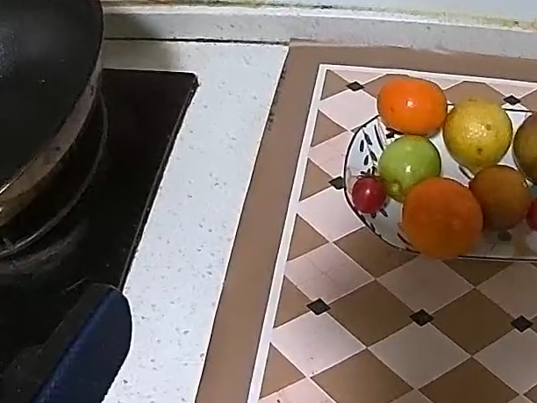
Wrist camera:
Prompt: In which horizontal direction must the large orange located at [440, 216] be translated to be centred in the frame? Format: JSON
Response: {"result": "left"}

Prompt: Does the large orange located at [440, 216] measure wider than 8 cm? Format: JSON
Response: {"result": false}

